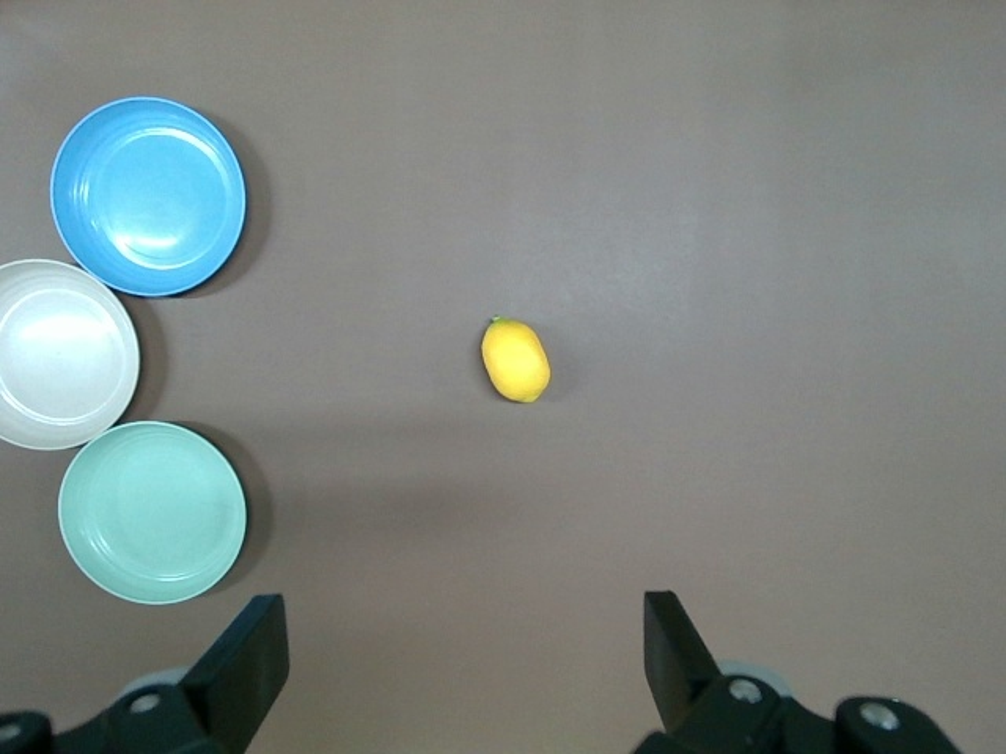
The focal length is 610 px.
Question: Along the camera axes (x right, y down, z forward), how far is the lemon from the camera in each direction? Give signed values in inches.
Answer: (0.3, -0.8, 23.1)

